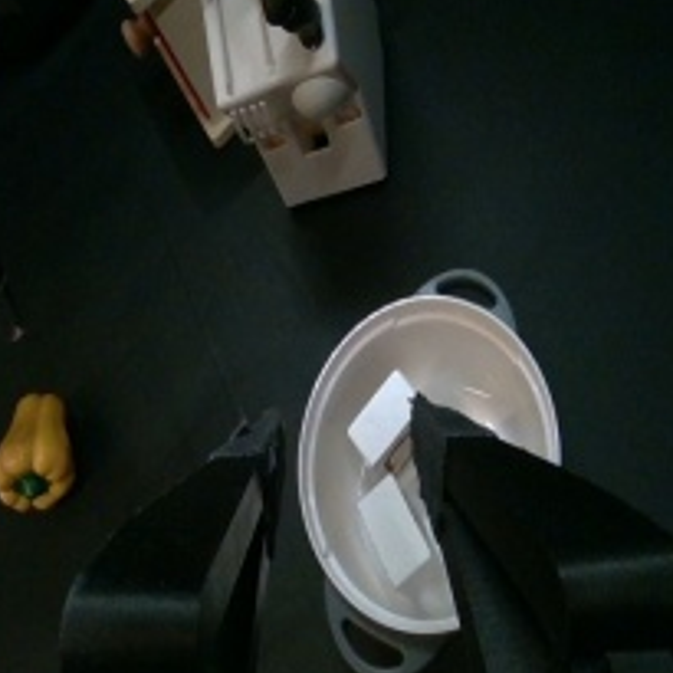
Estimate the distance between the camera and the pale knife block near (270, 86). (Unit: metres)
0.271 m

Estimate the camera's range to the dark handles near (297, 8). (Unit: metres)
0.225 m

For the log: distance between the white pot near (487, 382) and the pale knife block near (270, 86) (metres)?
0.158 m

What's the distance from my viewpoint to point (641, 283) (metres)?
0.274 m

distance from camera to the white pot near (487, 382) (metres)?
0.251 m

